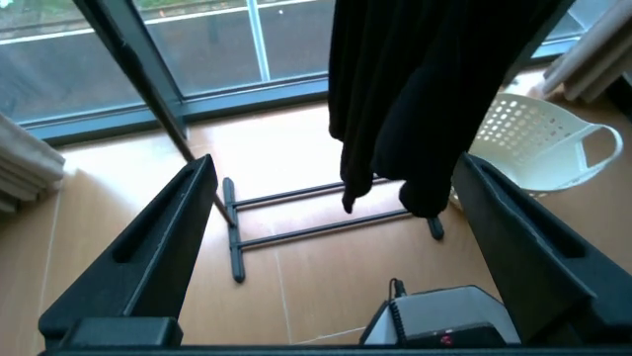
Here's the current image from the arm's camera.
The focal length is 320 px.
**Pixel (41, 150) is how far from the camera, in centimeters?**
129.4 cm

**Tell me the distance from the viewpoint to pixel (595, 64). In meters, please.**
1.285 m

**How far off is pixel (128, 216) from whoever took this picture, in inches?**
51.5 in

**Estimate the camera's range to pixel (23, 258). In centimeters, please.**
124.1 cm

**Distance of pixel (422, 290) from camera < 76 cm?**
no

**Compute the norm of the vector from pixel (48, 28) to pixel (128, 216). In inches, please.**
29.9 in

